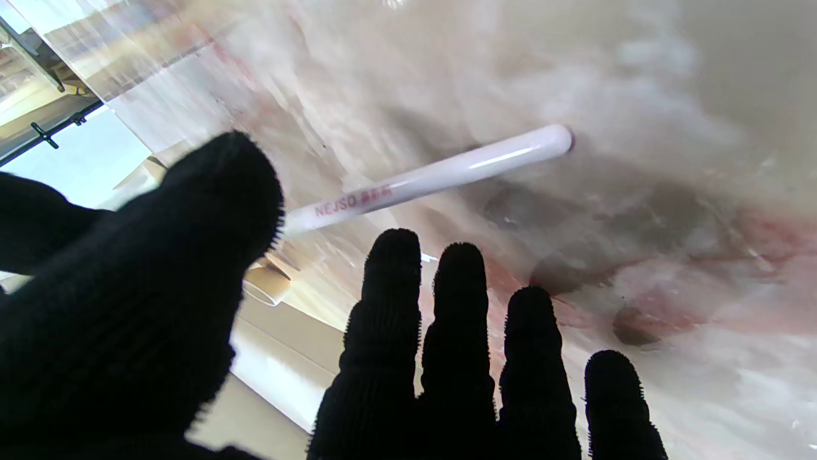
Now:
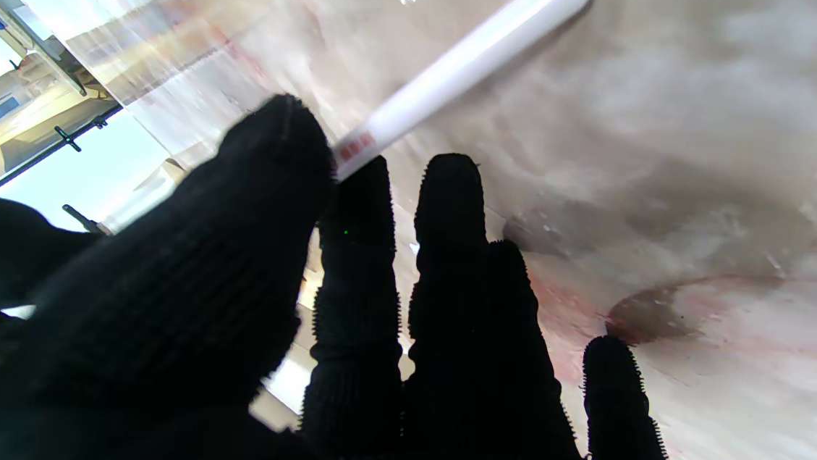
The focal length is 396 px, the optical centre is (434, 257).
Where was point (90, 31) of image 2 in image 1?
[71, 25]
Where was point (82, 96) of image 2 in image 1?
[59, 92]
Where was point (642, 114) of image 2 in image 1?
[573, 120]
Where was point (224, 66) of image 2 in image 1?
[212, 68]
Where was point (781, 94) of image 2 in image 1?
[670, 106]
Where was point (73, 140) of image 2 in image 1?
[50, 136]
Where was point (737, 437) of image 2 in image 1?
[678, 409]
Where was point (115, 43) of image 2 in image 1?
[96, 38]
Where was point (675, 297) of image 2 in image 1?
[614, 279]
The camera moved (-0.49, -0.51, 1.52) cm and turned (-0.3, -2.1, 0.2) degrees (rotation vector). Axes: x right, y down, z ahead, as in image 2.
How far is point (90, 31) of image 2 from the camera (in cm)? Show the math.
In image 1: (71, 25)
Lens distortion: too large to triangulate
Estimated depth ≈ 38.3 cm
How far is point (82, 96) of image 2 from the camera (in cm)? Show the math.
In image 1: (59, 92)
Lens distortion: small
Corrected for the turn = (59, 92) rotated by (0.3, 2.1, -0.2) degrees = (84, 96)
Parallax in x = 84 - 82 = 2 px, too small to triangulate
Estimated depth ≈ 147.8 cm
